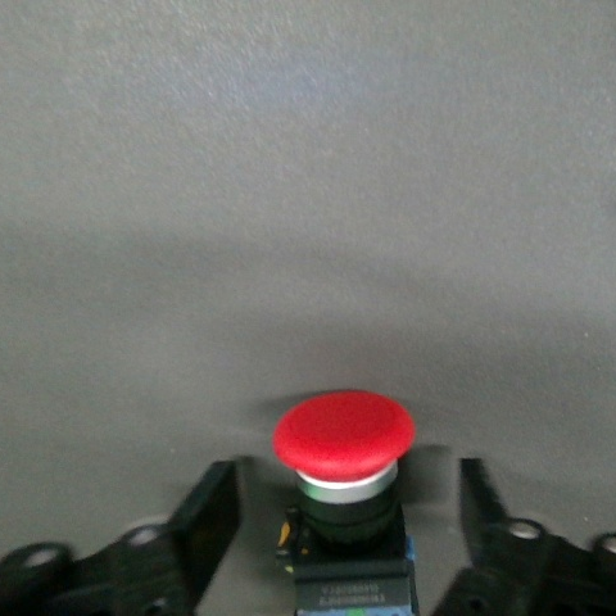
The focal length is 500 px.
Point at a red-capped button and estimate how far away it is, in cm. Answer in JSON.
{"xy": [344, 435], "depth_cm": 13.2}
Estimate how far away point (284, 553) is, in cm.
14.3
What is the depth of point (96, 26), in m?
0.13
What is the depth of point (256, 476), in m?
0.16
